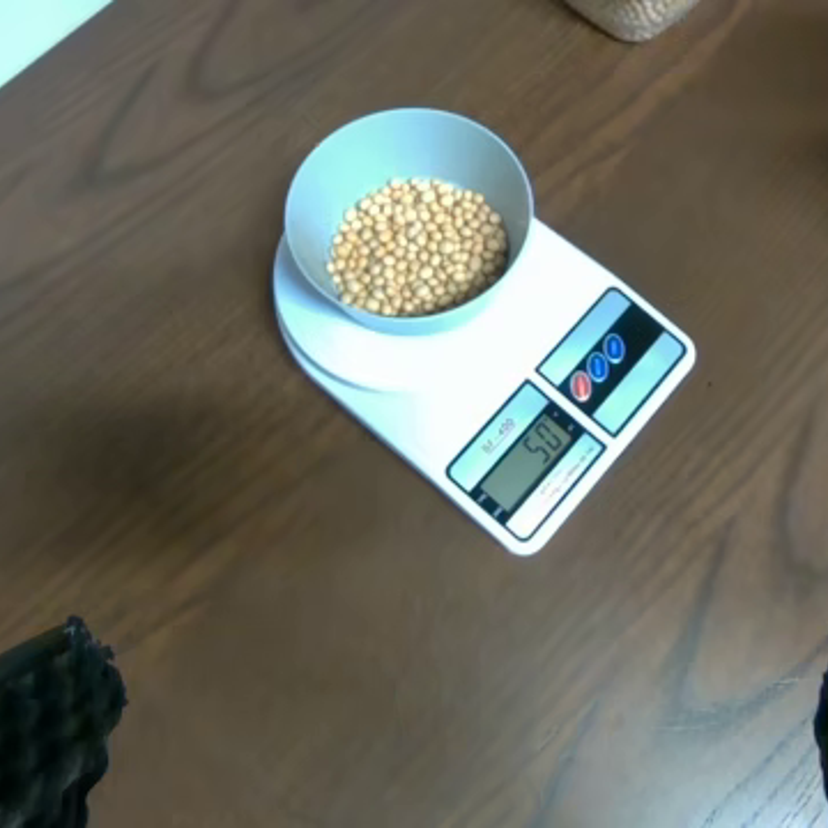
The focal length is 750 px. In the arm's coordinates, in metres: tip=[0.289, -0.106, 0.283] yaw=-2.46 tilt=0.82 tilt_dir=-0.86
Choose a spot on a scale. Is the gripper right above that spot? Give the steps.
Scale: pixel (509, 401)
Going straight down, the gripper lands at: (483, 693)
Error right in the image ≈ 0.013 m
Error up in the image ≈ 0.146 m
Image right, in the arm's axes = (cos(yaw), sin(yaw)) = (cos(-2.46), sin(-2.46)) = (-0.777, -0.630)
Image up, in the arm's axes = (-sin(yaw), cos(yaw)) = (0.630, -0.777)
Move = error right × image right + error up × image up = 0.013 × (-0.777, -0.630) + 0.146 × (0.630, -0.777) = (0.082, -0.122) m
Target = tip + move = (0.289, -0.106) + (0.082, -0.122) = (0.371, -0.228) m
Length of the move = √(0.082² + (-0.122)²) = 0.147 m
Lined up (within 0.02 m)? 0.147 ≥ 0.02, so no
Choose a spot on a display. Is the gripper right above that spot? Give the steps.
Display: pixel (509, 481)
Going straight down, the gripper lands at: (483, 693)
Error right in the image ≈ 0.013 m
Error up in the image ≈ 0.103 m
Image right, in the arm's axes = (cos(yaw), sin(yaw)) = (cos(-2.46), sin(-2.46)) = (-0.777, -0.630)
Image up, in the arm's axes = (-sin(yaw), cos(yaw)) = (0.630, -0.777)
Move = error right × image right + error up × image up = 0.013 × (-0.777, -0.630) + 0.103 × (0.630, -0.777) = (0.055, -0.088) m
Target = tip + move = (0.289, -0.106) + (0.055, -0.088) = (0.344, -0.194) m
Length of the move = √(0.055² + (-0.088)²) = 0.104 m
Lined up (within 0.02 m)? 0.104 ≥ 0.02, so no
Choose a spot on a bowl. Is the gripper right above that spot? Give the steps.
Bowl: pixel (403, 141)
Going straight down, the gripper lands at: (483, 693)
Error right in the image ≈ -0.043 m
Error up in the image ≈ 0.272 m
Image right, in the arm's axes = (cos(yaw), sin(yaw)) = (cos(-2.46), sin(-2.46)) = (-0.777, -0.630)
Image up, in the arm's axes = (-sin(yaw), cos(yaw)) = (0.630, -0.777)
Move = error right × image right + error up × image up = -0.043 × (-0.777, -0.630) + 0.272 × (0.630, -0.777) = (0.205, -0.184) m
Target = tip + move = (0.289, -0.106) + (0.205, -0.184) = (0.494, -0.290) m
Length of the move = √(0.205² + (-0.184)²) = 0.275 m
Lined up (within 0.02 m)? 0.275 ≥ 0.02, so no
